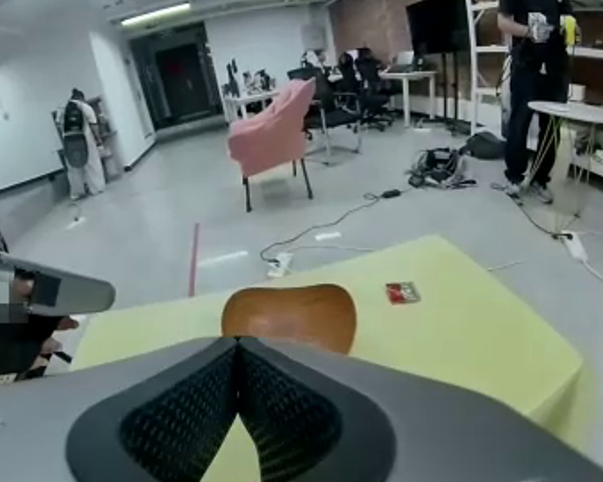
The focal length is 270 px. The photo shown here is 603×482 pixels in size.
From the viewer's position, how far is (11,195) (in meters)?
2.81

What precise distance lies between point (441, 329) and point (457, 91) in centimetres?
370.7

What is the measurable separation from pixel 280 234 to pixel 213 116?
452.7cm

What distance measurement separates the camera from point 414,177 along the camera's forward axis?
2.06 metres

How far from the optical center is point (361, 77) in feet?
12.42

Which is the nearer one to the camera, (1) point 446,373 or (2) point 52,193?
(1) point 446,373

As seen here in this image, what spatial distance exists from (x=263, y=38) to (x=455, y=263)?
18.674ft

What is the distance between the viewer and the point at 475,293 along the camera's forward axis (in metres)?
0.58

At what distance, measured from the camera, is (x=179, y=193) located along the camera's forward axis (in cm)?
245.4

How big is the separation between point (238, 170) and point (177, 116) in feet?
10.72

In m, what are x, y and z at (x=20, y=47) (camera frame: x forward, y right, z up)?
(2.010, -4.085, 2.855)

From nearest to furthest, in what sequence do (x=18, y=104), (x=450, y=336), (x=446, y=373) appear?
1. (x=446, y=373)
2. (x=450, y=336)
3. (x=18, y=104)

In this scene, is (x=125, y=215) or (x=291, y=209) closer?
(x=291, y=209)

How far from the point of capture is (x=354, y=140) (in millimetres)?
3278

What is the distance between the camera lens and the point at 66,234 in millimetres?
1944

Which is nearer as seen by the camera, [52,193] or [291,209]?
[291,209]

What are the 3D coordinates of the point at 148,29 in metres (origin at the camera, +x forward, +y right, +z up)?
(3.669, -2.769, 4.064)

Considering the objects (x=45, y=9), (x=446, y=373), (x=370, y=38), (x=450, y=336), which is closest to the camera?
(x=446, y=373)

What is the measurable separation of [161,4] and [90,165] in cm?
305.0

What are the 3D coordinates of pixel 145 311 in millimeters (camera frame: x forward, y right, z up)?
(603, -383, -189)

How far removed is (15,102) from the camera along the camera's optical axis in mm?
2371

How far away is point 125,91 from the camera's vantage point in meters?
3.75

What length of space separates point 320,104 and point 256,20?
12.495 feet
